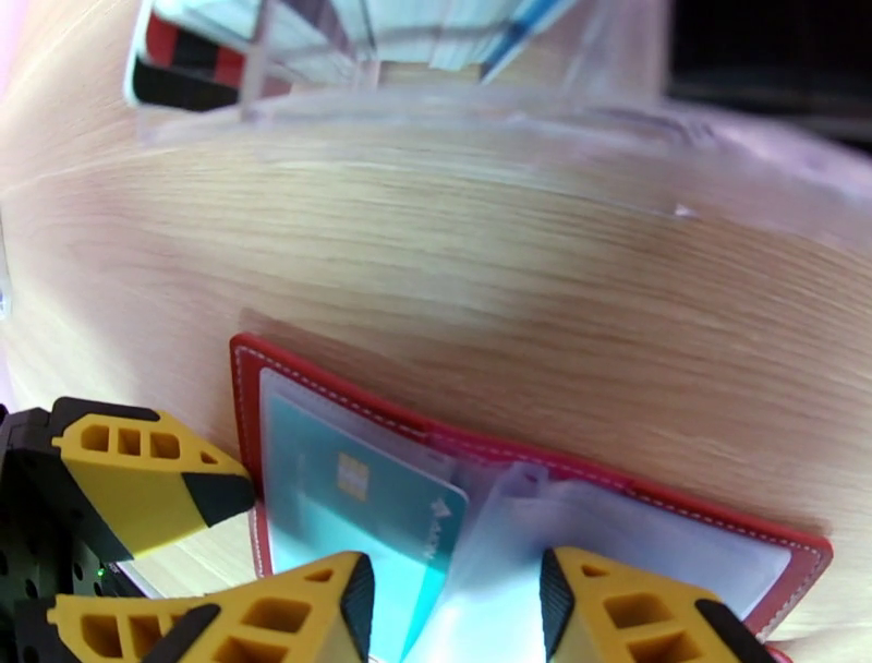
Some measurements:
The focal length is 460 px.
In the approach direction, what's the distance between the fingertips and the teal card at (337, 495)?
20 millimetres

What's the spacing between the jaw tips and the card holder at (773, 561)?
72 millimetres

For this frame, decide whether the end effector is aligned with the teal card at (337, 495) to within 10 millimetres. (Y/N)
N

